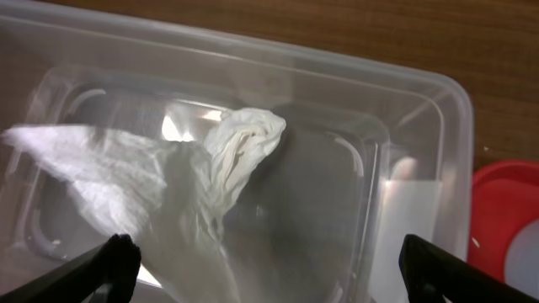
Find the left/right offset of the red tray @ (506, 180) relative to the tips of the gripper. (in m)
=> right 0.194 m
depth from camera for the red tray @ (506, 180)
(in m)
=> approximately 0.221 m
